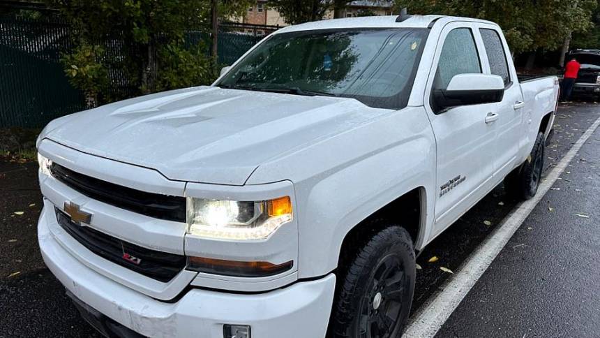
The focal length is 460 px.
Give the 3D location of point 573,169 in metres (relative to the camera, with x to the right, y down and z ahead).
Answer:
(4.24, 0.01, 7.11)

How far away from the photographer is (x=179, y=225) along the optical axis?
69.7 inches

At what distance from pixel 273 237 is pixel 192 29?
6446 millimetres

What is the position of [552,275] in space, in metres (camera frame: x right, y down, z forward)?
(2.01, 0.85, 3.65)

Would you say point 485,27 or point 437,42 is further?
point 485,27

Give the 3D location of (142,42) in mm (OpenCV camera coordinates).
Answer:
(-2107, -1687, 6156)

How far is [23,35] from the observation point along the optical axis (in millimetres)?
6531

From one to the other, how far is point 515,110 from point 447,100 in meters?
1.72

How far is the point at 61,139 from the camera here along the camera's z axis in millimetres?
2314

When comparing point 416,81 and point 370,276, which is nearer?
point 370,276

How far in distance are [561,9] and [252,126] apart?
14073mm

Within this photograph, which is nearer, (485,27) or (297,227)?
(297,227)

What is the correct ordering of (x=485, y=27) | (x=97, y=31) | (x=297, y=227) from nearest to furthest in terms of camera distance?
1. (x=297, y=227)
2. (x=485, y=27)
3. (x=97, y=31)

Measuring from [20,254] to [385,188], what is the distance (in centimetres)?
318

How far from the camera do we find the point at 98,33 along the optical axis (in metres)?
6.34

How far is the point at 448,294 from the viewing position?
3.31 metres

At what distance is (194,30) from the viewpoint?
7.55 m

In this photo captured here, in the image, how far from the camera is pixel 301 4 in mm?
10500

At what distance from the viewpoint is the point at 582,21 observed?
15477 millimetres

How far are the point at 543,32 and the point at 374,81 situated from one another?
15.8 meters

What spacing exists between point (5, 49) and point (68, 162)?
5.55 m

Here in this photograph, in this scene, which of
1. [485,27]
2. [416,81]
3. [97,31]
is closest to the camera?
[416,81]

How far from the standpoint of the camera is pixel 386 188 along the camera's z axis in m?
2.21
